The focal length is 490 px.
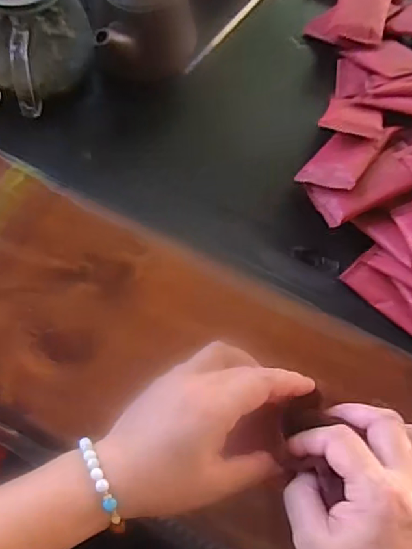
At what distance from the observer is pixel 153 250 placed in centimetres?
40.5

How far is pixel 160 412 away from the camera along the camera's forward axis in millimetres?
288

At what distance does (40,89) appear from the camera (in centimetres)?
46.0

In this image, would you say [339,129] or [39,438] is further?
[339,129]

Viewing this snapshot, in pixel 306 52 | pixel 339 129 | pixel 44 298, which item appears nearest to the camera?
pixel 44 298

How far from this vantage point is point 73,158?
45.1 cm

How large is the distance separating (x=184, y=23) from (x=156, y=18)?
0.090 feet

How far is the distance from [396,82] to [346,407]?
28.8 centimetres

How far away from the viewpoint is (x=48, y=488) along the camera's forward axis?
0.847 feet

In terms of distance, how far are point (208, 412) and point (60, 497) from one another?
0.099 m

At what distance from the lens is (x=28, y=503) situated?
0.815 feet

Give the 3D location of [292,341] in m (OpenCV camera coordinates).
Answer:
(0.063, 0.053, 0.367)

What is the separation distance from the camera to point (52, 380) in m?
0.344

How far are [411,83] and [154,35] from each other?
218 mm

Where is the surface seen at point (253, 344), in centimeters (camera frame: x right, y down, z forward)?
(3.5, 5.5, 36.7)

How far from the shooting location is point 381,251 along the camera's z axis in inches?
16.21

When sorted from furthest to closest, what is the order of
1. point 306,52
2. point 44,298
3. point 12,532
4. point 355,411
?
point 306,52, point 44,298, point 355,411, point 12,532

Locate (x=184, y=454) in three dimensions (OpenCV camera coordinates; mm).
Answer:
(-13, 106, 270)

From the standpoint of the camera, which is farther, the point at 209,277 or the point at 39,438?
the point at 209,277

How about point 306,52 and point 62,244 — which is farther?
point 306,52

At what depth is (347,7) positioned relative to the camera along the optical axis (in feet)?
1.737

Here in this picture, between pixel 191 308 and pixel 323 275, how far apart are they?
11.4cm

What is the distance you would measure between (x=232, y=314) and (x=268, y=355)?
0.140ft
